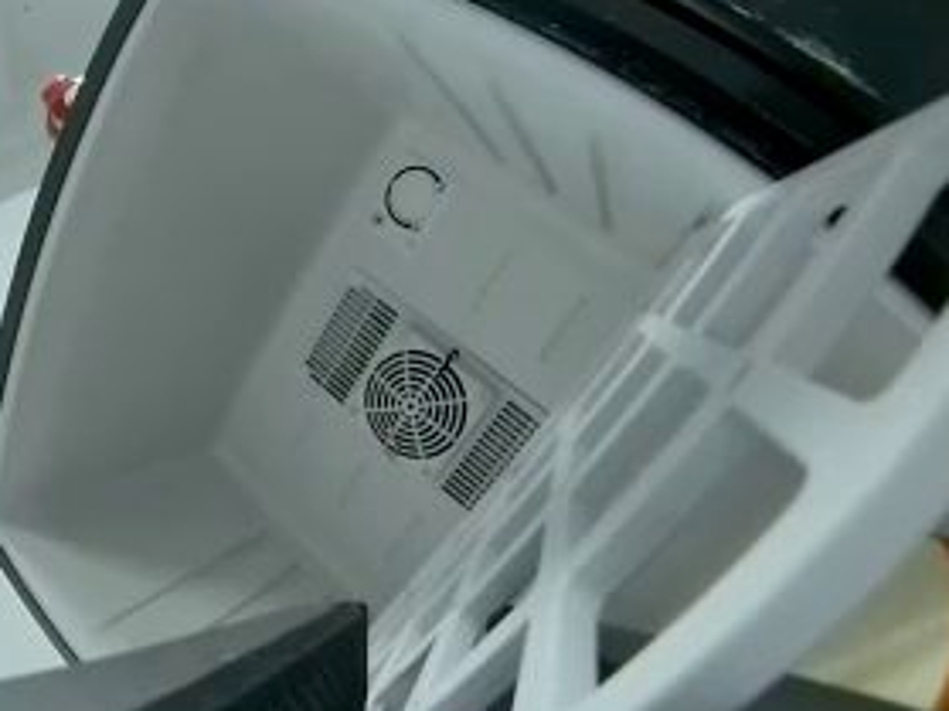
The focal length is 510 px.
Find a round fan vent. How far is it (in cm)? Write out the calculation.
Position in the image: (413, 396)
Opposite edges: (414, 352), (414, 457)
Apparent span = 457 − 352 = 105 px
Physical span ≈ 7.8 cm
Distance = focal length × physical span ÷ apparent span = 510 × 7.8 ÷ 105 = 37.9 cm
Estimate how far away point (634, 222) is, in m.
0.22
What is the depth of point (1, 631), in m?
0.65
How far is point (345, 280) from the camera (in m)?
0.38
